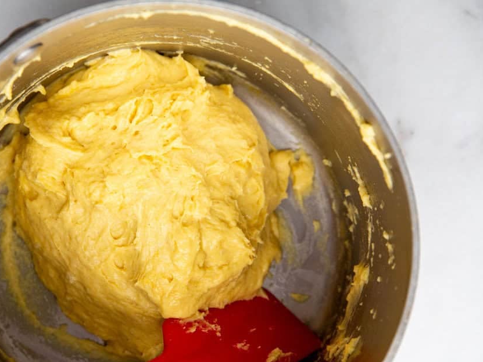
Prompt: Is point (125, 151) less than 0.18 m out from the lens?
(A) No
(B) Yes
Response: (A)

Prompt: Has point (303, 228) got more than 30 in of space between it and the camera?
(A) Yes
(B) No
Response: (B)

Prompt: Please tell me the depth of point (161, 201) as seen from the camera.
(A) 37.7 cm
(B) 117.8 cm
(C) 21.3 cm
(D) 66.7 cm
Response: (A)

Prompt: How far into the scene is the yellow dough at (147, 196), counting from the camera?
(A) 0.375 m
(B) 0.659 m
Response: (A)

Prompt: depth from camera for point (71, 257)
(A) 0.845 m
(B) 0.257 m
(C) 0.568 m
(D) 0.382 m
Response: (D)

